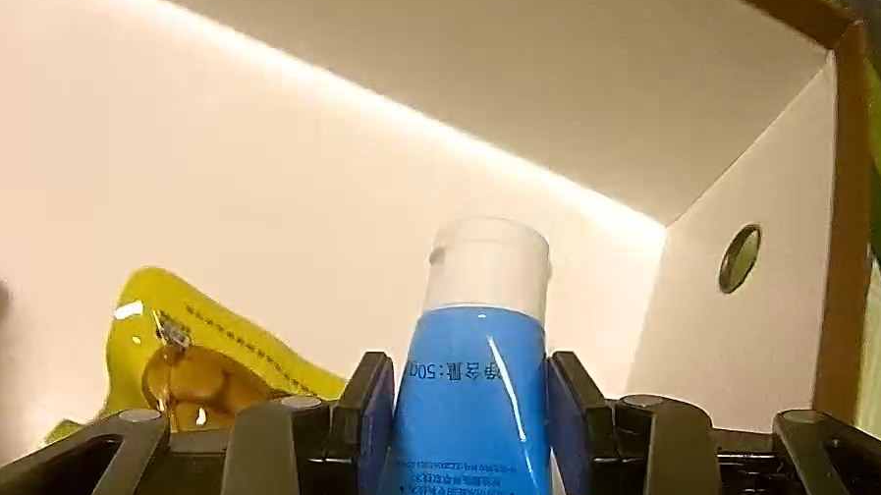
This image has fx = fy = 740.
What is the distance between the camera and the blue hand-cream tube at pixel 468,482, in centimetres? 12 cm.
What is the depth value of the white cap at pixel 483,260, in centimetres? 14 cm.
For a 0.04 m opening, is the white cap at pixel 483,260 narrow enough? Yes.
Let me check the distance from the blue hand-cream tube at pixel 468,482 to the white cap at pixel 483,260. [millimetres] 44 mm.
